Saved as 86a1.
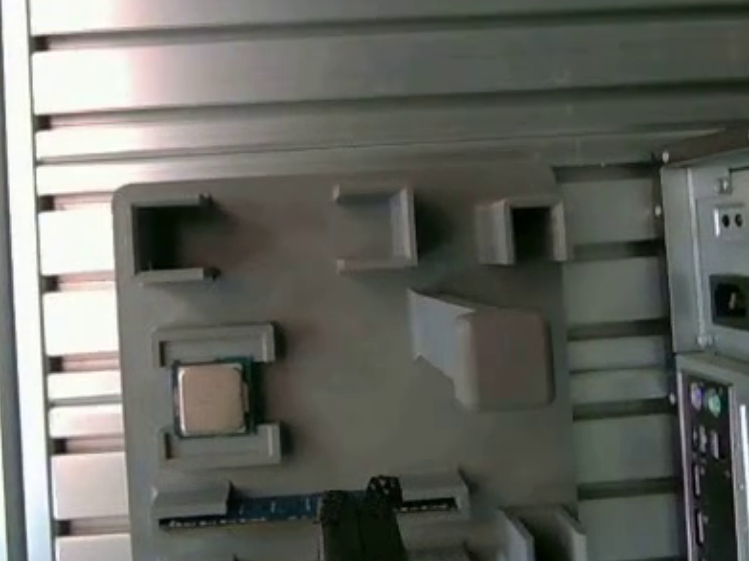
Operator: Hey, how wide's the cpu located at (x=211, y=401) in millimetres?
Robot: 34mm
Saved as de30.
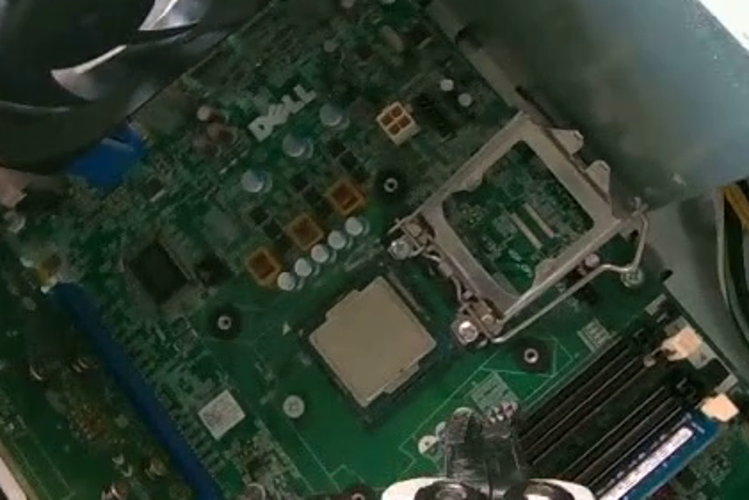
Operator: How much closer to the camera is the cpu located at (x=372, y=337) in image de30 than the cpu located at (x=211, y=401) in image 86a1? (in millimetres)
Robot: 119mm
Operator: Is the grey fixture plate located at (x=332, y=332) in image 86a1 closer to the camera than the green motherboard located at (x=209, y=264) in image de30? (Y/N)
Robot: N
